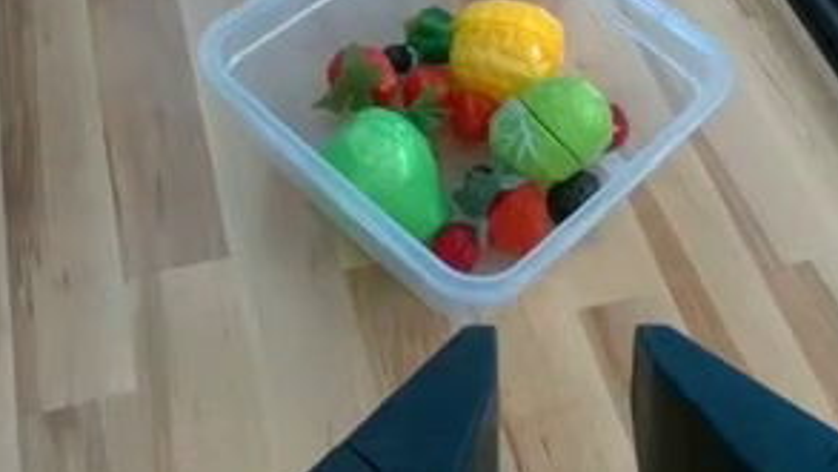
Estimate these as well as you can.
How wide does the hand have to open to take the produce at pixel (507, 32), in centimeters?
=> 4.9cm
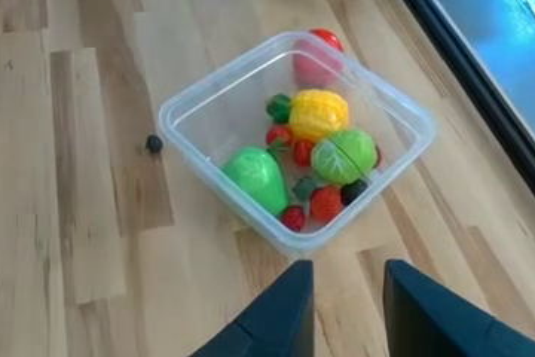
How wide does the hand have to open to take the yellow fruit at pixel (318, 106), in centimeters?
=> 5.0cm
